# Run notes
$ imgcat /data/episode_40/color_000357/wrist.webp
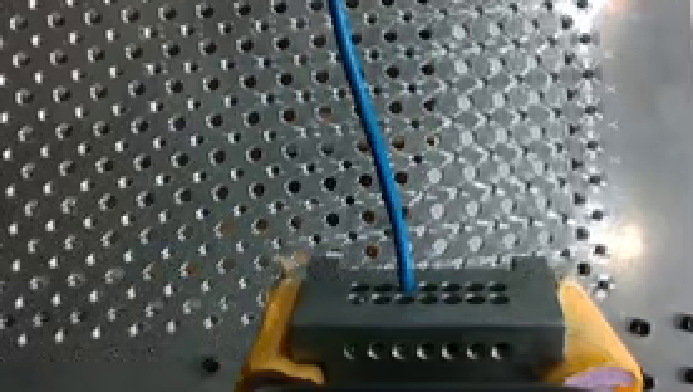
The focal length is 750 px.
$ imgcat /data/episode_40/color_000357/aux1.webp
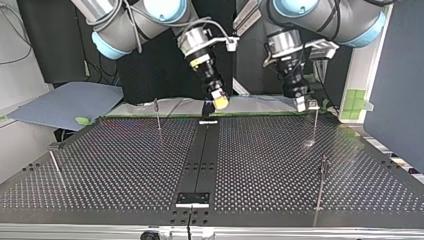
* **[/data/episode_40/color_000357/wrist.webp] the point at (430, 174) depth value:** 0.423 m
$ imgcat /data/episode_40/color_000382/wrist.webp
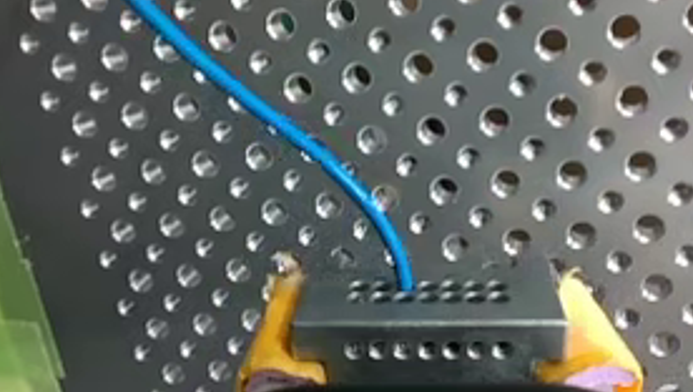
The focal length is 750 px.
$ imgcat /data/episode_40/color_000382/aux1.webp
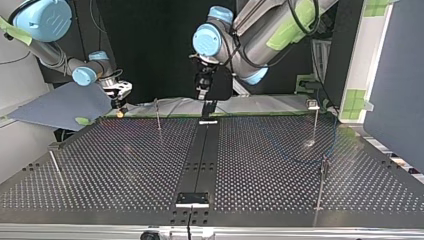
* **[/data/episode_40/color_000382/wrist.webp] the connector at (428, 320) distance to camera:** 0.106 m
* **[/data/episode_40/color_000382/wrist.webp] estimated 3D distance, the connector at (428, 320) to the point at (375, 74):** 0.137 m
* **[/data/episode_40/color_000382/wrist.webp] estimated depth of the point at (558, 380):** 0.107 m
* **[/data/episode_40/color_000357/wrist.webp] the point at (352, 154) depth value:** 0.423 m
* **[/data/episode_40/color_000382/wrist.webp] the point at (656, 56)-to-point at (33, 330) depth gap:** 0.105 m
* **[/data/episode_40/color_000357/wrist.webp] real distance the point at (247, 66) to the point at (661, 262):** 0.258 m
